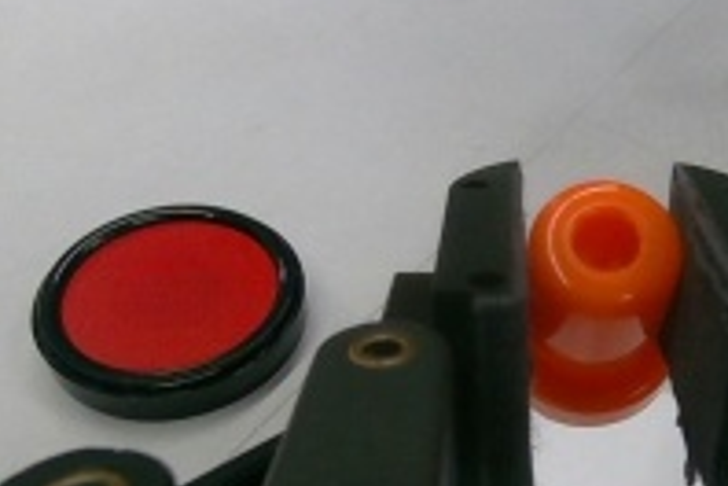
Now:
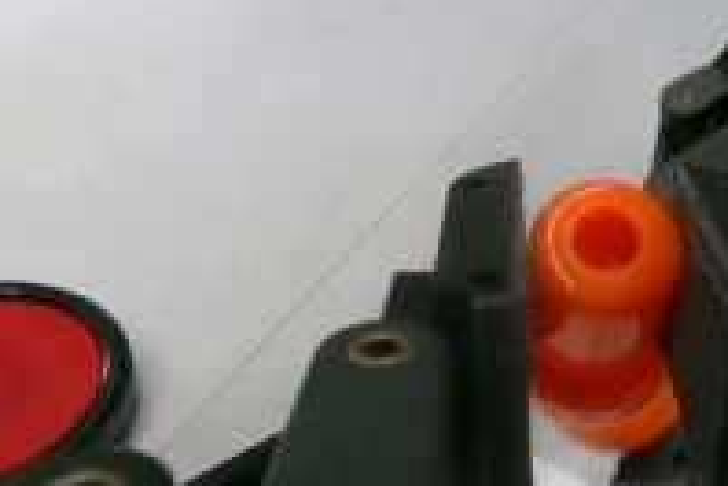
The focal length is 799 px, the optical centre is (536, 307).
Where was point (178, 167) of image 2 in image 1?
[335, 115]
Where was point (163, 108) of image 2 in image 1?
[321, 63]
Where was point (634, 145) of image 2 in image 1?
out of view
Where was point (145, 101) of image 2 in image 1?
[305, 56]
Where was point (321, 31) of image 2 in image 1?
out of view
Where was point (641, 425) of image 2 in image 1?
out of view
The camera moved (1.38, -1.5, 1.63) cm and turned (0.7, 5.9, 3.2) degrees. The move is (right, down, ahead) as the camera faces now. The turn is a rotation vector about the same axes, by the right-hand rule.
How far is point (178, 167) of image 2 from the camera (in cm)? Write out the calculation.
In image 1: (335, 115)
Lens distortion: small
Without the rotation = (335, 115) rotated by (-0.7, -5.9, -3.2) degrees = (235, 133)
Parallax in x = 235 - 178 = 57 px
Pixels from centre = 235 - 536 = -301 px
Depth = (focal length * move right - pixels from centre * move ahead) / parallax = (799 * 1.38 - (-301) * 1.63) / 57 = (1102.62 - (-490.63)) / 57 = 1593.25 / 57 = 28.0 cm
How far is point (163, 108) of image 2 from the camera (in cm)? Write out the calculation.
In image 1: (321, 63)
Lens distortion: small
Without the rotation = (321, 63) rotated by (-0.7, -5.9, -3.2) degrees = (217, 80)
Parallax in x = 217 - 163 = 54 px
Pixels from centre = 217 - 536 = -319 px
Depth = (focal length * move right - pixels from centre * move ahead) / parallax = (799 * 1.38 - (-319) * 1.63) / 54 = (1102.62 - (-519.97)) / 54 = 1622.59 / 54 = 30.0 cm
